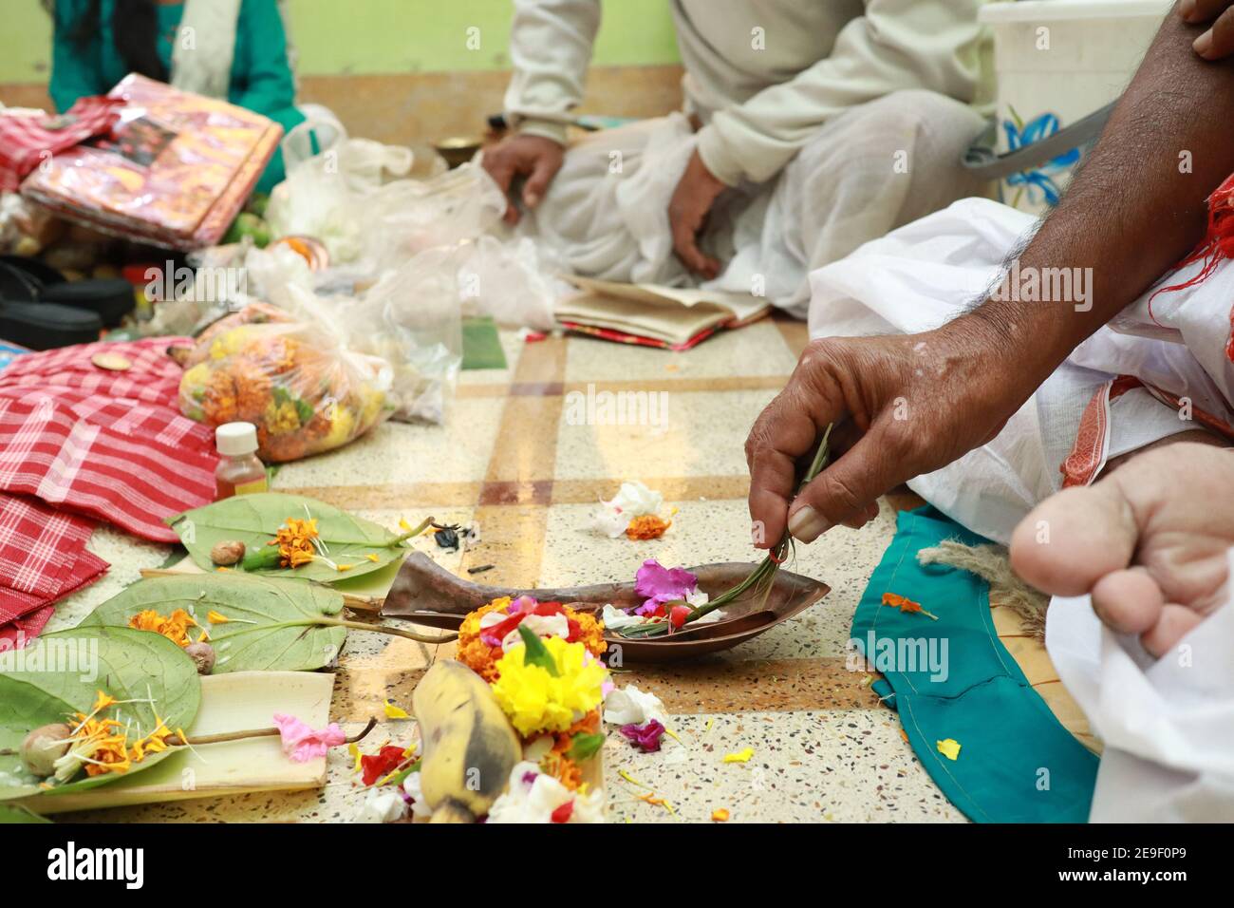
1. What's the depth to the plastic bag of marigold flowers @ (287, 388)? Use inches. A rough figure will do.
58 in
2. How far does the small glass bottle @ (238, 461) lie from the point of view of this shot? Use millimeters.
1363 mm
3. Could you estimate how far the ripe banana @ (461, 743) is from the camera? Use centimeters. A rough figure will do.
98 cm
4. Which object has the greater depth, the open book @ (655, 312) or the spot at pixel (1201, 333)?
the open book @ (655, 312)
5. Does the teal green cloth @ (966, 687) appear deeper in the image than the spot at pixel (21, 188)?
no
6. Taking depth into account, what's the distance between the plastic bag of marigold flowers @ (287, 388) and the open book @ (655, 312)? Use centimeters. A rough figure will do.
58 cm
